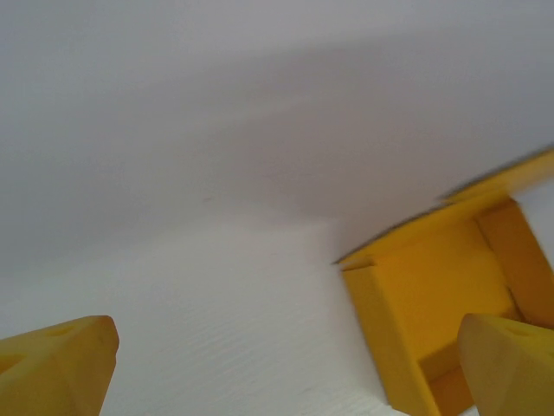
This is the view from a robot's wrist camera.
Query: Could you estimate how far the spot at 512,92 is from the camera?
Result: Around 38.6 cm.
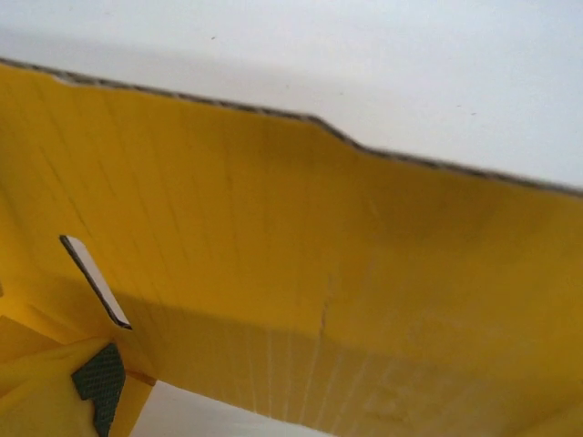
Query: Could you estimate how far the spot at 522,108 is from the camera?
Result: Around 20.2 cm.
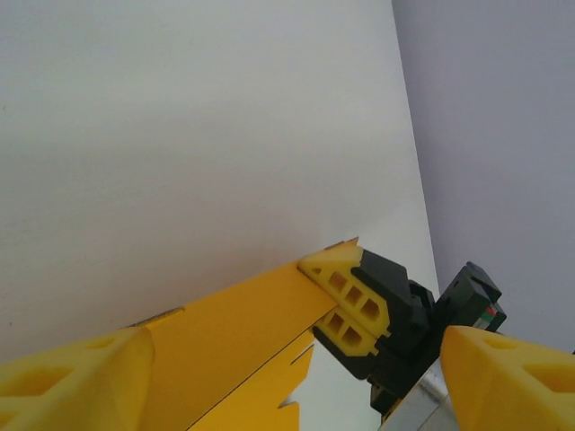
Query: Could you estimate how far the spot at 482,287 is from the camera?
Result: Around 18.2 cm.
